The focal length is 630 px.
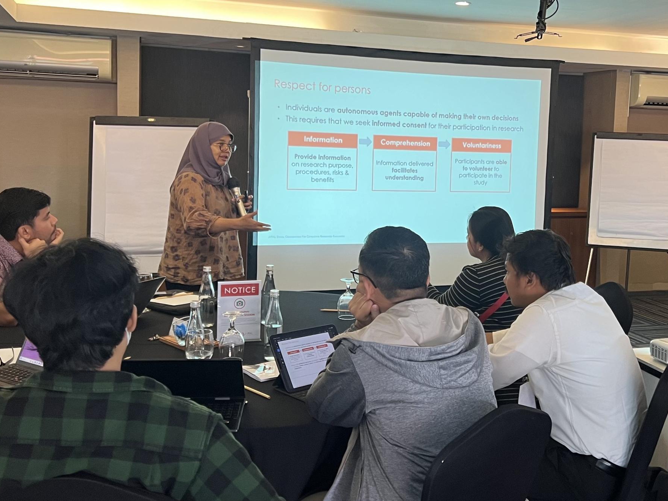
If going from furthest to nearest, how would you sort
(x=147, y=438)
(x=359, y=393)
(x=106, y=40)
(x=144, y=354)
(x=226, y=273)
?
(x=106, y=40) → (x=226, y=273) → (x=144, y=354) → (x=359, y=393) → (x=147, y=438)

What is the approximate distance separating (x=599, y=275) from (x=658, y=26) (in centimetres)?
250

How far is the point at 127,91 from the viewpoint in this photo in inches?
210

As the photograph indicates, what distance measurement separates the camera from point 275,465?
5.13 feet

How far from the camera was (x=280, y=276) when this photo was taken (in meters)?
4.92

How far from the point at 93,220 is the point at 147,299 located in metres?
3.20

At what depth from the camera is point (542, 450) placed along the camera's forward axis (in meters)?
1.40

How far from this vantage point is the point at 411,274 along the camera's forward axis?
1.55 m

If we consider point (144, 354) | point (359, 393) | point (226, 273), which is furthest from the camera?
point (226, 273)

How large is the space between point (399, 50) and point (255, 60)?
1466 millimetres

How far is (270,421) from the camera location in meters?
1.57

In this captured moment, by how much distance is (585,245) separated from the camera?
21.0 ft

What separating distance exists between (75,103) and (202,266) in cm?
309

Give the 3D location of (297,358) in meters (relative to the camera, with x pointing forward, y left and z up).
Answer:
(1.79, 0.10, -0.31)

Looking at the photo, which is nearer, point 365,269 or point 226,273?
point 365,269

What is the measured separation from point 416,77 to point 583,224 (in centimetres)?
275

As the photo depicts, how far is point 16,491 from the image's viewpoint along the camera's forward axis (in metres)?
0.87

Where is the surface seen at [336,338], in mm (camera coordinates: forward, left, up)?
(1455, -5, -203)

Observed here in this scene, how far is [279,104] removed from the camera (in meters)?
4.73

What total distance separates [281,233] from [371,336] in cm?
348

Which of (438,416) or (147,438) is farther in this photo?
(438,416)

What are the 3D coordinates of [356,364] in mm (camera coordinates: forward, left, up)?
(1386, -50, -250)

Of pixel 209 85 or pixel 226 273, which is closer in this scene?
pixel 226 273
